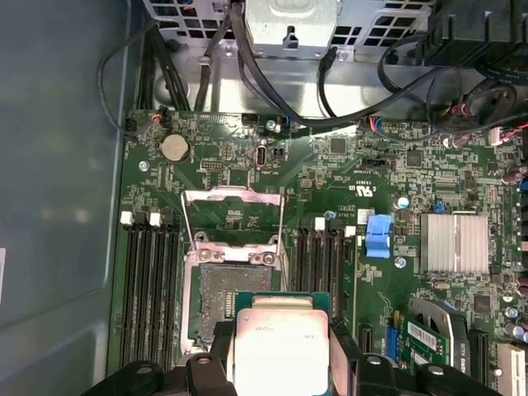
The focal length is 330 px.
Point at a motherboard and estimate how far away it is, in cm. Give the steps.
Pixel: (404, 230)
Opposite edges: (117, 239), (521, 261)
Size in pixels = √((521 - 117)² + (261 - 239)²) = 405 px
Physical size ≈ 30.0 cm
Distance = focal length × physical size / size in pixels = 330 × 30.0 / 405 = 24.4 cm
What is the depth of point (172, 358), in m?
0.23
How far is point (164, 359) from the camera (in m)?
0.23
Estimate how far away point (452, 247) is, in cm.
23.0
